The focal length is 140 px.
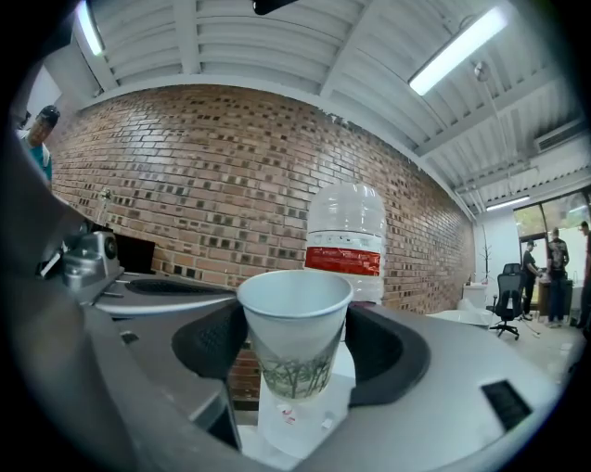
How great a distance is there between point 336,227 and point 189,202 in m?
0.74

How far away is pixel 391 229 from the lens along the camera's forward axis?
39.59 inches

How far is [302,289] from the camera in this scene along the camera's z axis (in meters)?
0.10

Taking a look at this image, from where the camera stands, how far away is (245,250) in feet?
2.25

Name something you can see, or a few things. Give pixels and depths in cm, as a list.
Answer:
- upright cup (291, 355): 6.5 cm

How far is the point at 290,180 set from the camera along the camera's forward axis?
807 mm

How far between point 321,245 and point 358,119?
1.56 meters

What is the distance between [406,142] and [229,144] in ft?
7.38

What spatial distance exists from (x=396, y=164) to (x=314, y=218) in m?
1.48

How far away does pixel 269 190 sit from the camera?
2.497ft

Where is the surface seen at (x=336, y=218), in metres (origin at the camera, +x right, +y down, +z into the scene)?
(0.099, -0.043, 0.330)

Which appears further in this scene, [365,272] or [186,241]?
[186,241]

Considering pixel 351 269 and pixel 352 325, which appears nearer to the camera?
pixel 352 325

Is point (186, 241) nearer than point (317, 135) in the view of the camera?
Yes

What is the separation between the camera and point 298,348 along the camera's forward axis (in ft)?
0.21

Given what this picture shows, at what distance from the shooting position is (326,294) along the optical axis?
0.10 metres

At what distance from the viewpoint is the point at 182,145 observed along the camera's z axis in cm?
63.6

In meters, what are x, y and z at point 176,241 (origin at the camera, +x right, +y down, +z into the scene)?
(-0.605, 0.032, 0.588)
